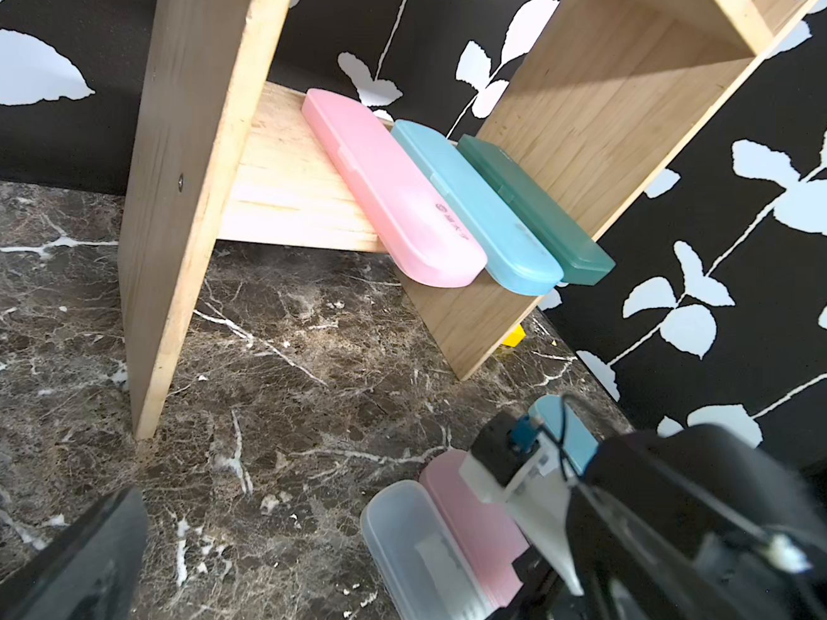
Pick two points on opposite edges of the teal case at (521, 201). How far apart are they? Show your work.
True size ≈ 19.6 cm
Edges: (461, 138), (598, 281)
Apparent size = √((598 - 461)² + (281 - 138)²) = 198 px
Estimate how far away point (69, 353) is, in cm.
35.4
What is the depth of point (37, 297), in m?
0.376
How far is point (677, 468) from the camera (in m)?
0.148
